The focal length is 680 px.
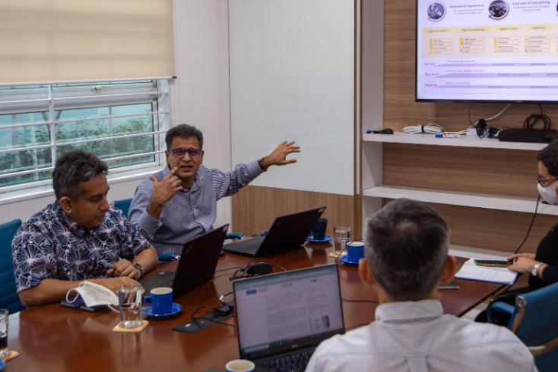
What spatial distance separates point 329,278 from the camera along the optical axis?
2.12m

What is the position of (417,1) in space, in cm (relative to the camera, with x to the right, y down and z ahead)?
(94, -125, 463)

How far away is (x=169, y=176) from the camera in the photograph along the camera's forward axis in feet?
11.2

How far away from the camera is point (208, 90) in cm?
530

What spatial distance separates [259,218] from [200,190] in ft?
5.41

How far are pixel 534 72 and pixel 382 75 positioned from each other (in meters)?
1.15

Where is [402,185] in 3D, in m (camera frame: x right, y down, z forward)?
(0.93, -0.01, 5.14)

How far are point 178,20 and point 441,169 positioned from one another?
87.1 inches

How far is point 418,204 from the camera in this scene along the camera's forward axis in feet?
5.02

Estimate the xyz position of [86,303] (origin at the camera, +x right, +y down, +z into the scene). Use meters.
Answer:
(-0.71, 0.43, 2.51)

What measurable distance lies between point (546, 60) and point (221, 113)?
2433mm

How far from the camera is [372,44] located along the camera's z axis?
4.86 metres

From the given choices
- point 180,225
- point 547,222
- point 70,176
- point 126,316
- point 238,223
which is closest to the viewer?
point 126,316

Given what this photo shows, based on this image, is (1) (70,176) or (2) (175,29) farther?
(2) (175,29)

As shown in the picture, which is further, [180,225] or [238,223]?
[238,223]

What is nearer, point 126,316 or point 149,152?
point 126,316

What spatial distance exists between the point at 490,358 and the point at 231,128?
416 centimetres

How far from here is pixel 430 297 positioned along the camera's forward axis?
4.89 ft

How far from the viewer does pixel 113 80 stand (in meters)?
4.57

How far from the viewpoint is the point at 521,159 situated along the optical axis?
4.61 m

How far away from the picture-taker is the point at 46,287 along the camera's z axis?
2.63 metres

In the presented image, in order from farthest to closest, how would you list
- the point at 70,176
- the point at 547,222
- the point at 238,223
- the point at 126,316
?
the point at 238,223 → the point at 547,222 → the point at 70,176 → the point at 126,316

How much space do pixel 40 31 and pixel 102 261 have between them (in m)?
1.82
